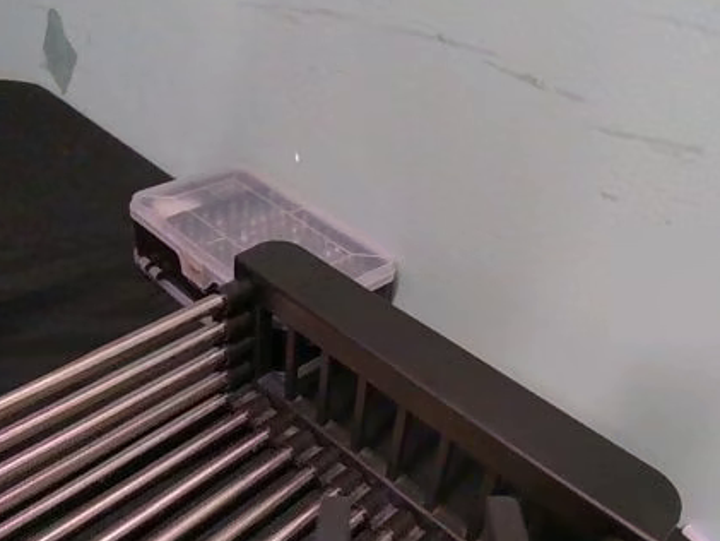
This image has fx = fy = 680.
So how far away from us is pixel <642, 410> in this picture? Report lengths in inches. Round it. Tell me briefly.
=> The range from the camera to pixel <642, 410> is 12 in.
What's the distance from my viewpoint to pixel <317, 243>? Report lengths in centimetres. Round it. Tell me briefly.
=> Pixel <317, 243> sits 41 cm from the camera.
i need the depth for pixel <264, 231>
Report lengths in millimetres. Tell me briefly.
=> From the viewpoint of this photo, pixel <264, 231> is 425 mm away.
